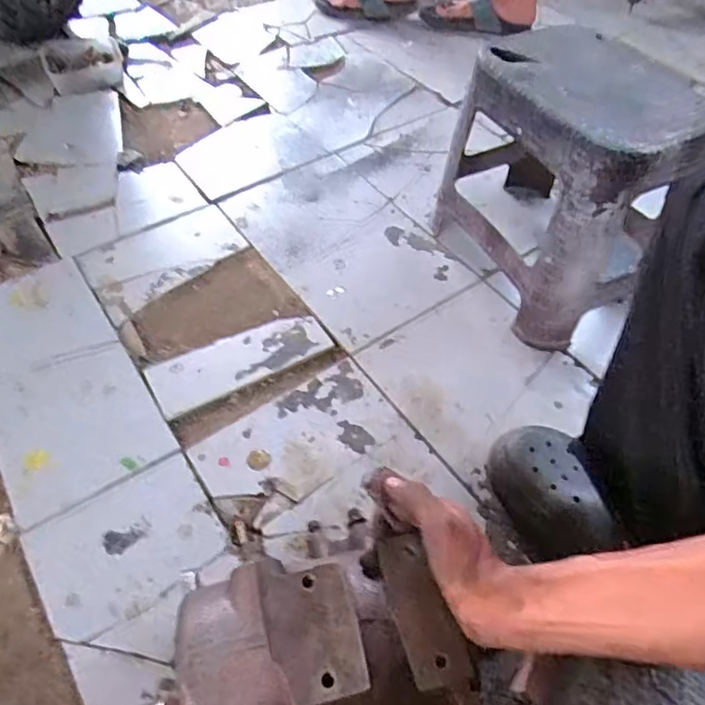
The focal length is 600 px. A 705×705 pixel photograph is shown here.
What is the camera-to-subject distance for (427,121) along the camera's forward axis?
1.169 m

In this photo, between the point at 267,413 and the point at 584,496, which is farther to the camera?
the point at 267,413

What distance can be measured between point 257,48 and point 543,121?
2.947ft

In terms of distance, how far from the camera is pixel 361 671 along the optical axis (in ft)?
1.345

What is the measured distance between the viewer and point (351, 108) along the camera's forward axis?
3.877 ft

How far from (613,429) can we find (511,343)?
33.1 centimetres

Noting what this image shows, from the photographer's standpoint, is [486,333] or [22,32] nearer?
[486,333]

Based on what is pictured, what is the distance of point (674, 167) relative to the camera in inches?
25.85

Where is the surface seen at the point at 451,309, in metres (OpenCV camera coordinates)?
(0.144, -0.064, 0.878)

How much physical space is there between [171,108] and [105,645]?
0.976 meters

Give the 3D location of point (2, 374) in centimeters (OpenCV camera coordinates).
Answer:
(-46.1, 2.9, 79.0)

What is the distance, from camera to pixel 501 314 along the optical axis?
2.863 feet

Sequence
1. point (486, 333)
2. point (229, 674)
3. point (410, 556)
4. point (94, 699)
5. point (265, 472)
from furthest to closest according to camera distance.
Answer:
1. point (486, 333)
2. point (265, 472)
3. point (94, 699)
4. point (410, 556)
5. point (229, 674)

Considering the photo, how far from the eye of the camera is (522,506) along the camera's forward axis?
66.2cm

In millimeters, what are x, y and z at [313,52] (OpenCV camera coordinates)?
(-87, -681, 1336)

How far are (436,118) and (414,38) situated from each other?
30.3 centimetres

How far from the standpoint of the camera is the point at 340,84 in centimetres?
124.0

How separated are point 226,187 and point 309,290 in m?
0.284

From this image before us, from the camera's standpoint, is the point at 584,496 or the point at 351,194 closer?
the point at 584,496

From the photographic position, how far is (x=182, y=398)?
0.780 metres

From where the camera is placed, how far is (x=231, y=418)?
2.531 feet

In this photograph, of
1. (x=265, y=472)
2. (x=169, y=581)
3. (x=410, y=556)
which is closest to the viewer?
(x=410, y=556)

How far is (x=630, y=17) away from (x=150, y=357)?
1.445 meters
